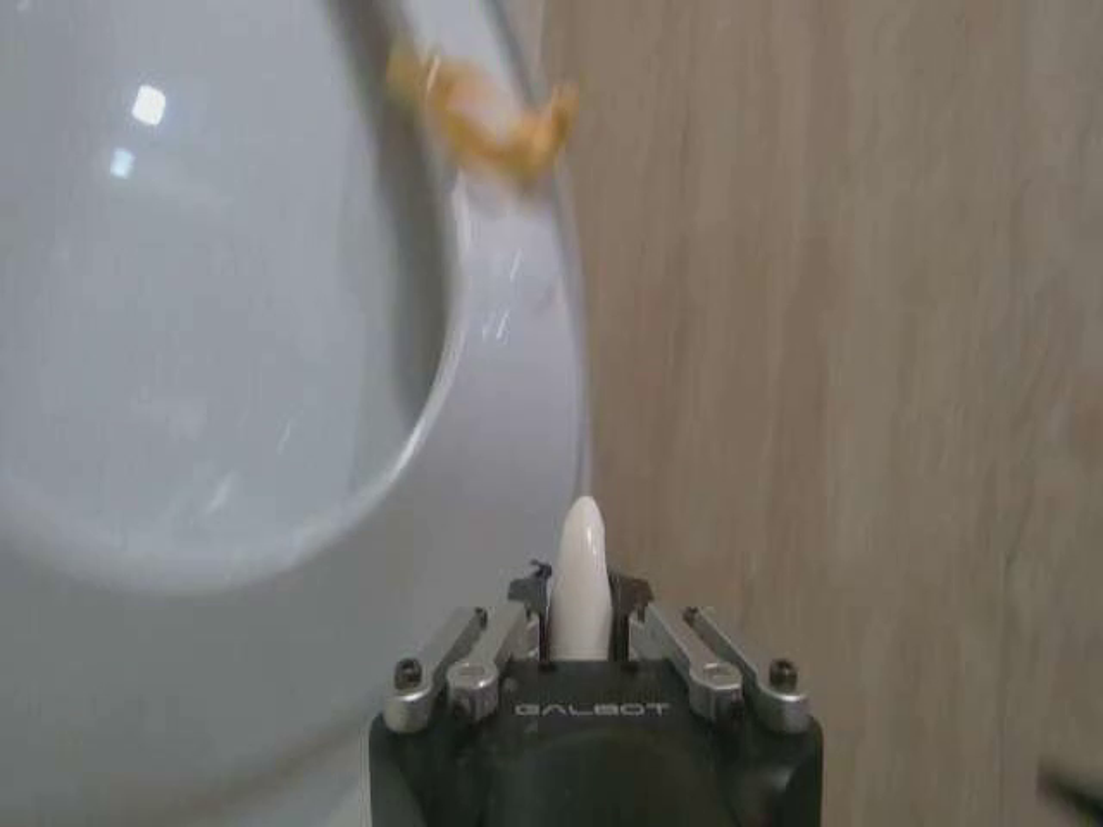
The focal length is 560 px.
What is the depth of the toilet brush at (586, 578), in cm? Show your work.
Real size ≈ 1.9 cm
Endpoints: (552, 578), (607, 578)
Size in the image = 607 − 552 = 55 px
Distance = focal length × real size / size in the image = 560 × 1.9 / 55 = 19.3 cm
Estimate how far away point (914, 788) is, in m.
0.43
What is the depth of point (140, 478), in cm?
21.9
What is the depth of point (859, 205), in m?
0.50
